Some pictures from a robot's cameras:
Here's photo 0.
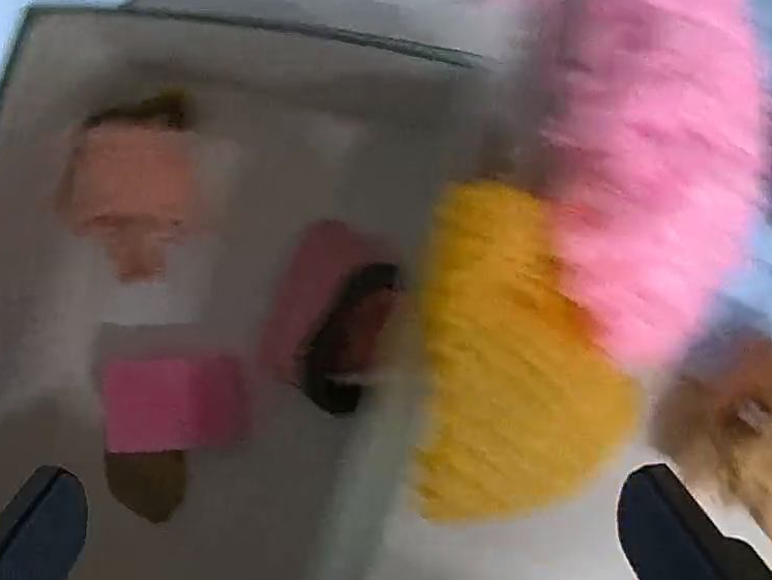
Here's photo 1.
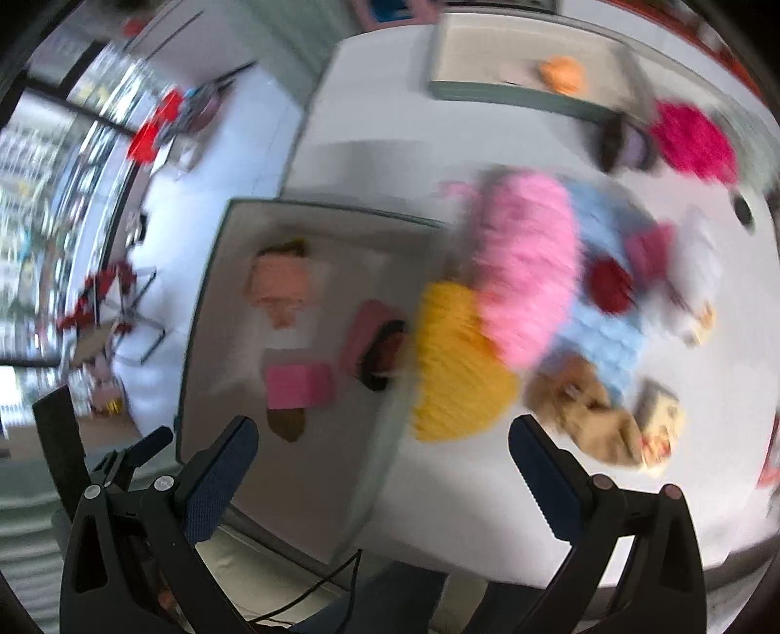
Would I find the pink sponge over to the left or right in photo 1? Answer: Right.
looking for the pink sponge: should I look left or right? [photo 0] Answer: Right.
